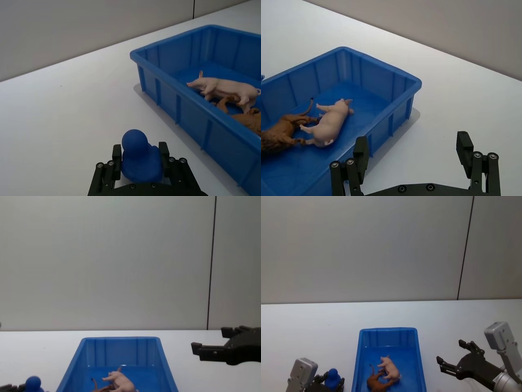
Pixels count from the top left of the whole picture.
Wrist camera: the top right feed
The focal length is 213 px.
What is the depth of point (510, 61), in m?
0.501
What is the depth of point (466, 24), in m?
0.520
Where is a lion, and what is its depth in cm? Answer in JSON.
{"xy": [270, 137], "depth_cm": 26.3}
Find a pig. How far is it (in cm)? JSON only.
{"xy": [329, 122], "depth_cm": 30.3}
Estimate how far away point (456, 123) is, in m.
0.368
